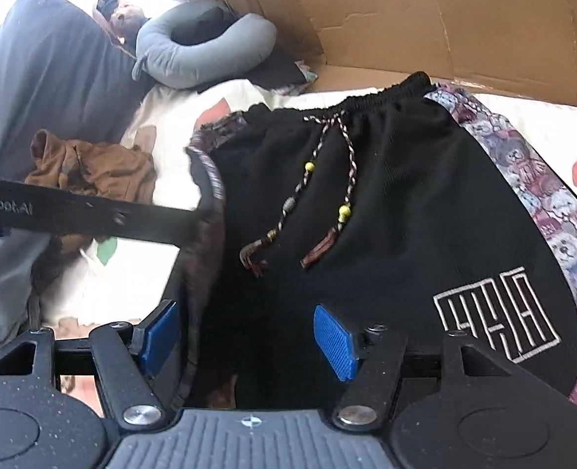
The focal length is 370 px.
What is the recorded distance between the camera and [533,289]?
0.237 m

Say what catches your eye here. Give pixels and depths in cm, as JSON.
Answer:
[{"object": "cardboard box", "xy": [479, 1], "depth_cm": 35.2}, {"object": "white bed cover", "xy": [562, 125], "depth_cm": 32.3}]

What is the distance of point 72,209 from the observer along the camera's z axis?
0.451 feet

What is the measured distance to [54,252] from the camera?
54.1 cm

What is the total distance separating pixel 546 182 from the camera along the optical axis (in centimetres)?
29.2

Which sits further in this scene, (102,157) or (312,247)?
(102,157)

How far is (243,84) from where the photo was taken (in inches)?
23.33

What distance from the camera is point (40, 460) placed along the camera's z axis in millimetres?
39

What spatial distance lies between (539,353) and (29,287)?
0.656 metres

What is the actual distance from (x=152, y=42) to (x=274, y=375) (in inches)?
26.07

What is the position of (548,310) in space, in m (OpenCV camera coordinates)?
(0.198, 0.058, 0.221)

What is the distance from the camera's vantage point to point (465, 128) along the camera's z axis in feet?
1.218

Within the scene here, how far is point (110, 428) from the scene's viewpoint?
5.2 cm

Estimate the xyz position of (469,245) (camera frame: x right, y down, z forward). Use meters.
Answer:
(0.156, 0.010, 0.286)

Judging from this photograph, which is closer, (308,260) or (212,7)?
(308,260)

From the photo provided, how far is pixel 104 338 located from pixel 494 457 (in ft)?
0.290

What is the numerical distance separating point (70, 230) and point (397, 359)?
0.449 feet
